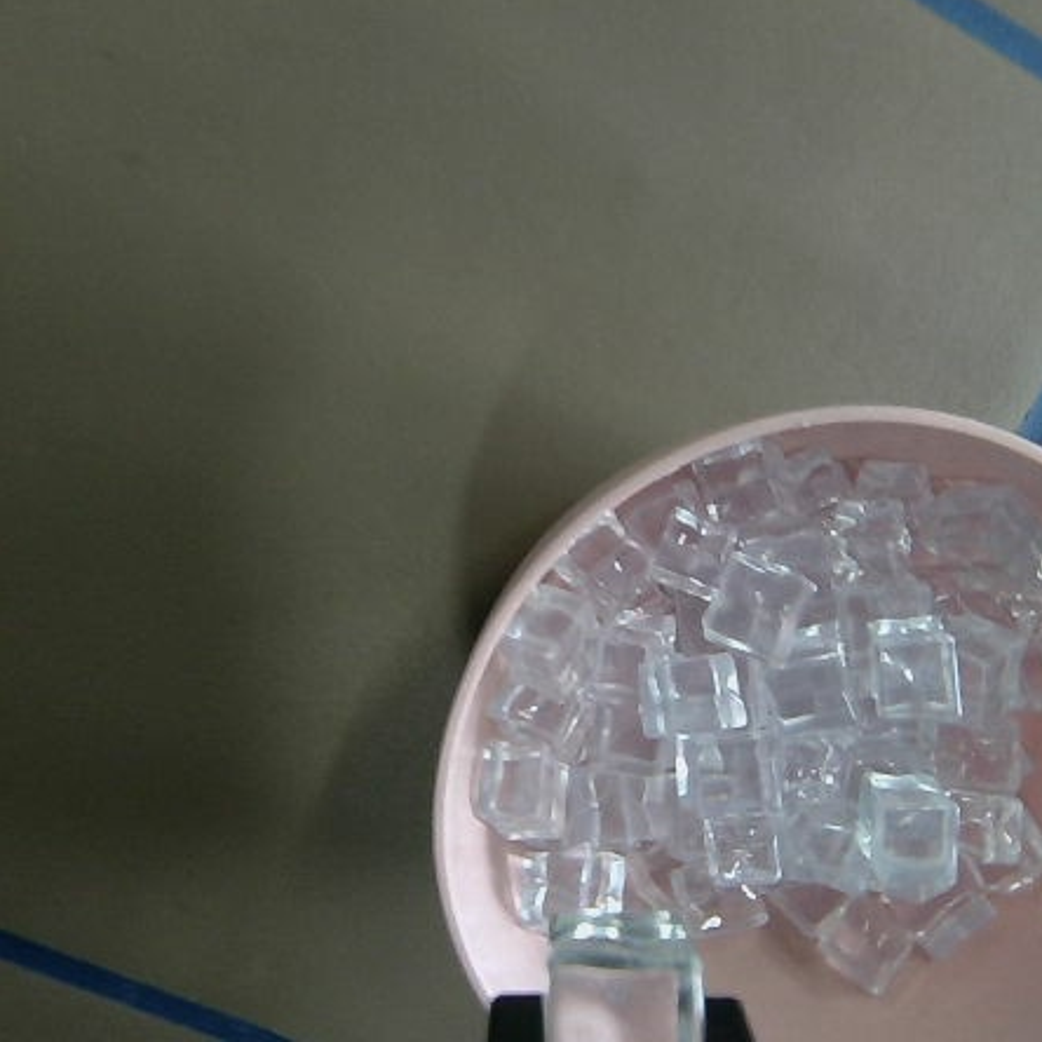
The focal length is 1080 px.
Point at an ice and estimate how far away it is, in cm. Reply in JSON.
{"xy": [909, 820], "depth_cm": 28.1}
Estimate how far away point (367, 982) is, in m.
0.374
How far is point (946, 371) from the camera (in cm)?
35.6
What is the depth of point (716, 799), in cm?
31.3
